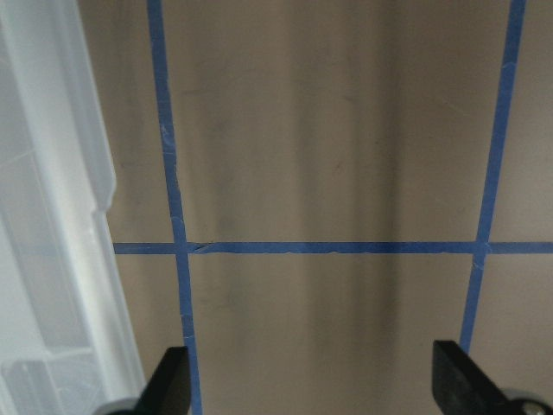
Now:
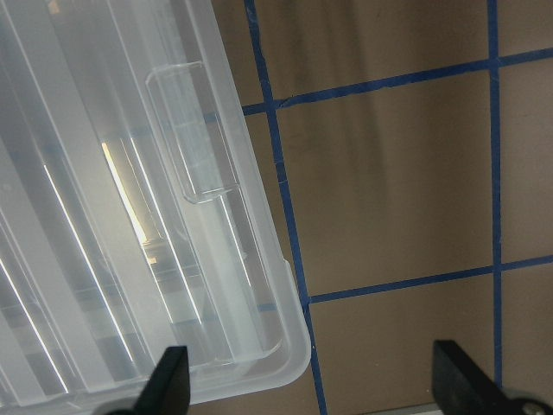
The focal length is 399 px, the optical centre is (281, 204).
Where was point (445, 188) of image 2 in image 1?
[393, 376]
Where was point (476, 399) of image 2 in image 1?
on the gripper
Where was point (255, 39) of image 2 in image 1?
[170, 166]
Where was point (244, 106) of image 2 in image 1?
[146, 243]
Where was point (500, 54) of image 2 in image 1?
[491, 240]
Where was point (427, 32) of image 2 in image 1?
[402, 197]
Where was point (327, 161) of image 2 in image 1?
[248, 323]
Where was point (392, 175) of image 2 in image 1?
[329, 351]
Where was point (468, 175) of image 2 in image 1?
[424, 366]
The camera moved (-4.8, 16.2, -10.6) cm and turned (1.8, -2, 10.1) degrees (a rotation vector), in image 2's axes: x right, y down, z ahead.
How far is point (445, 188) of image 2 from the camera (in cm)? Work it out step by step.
Match in image 1: (393, 376)
Lens distortion: small
Without the rotation = (393, 376) rotated by (-1.8, 2, -10.1) degrees = (440, 369)
Shift in y = 369 - 188 = 181 px
Pixels from centre = 369 - 204 = 165 px
Depth = (focal length * move down - pixels from centre * move ahead) / shift = (399 * 16.2 - 165 * (-10.6)) / 181 = (6463.8 - (-1749)) / 181 = 8212.8 / 181 = 45.4 cm
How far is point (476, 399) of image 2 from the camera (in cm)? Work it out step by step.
Match in image 1: it moves with the camera, so can't triangulate
Estimated depth: about 11.3 cm
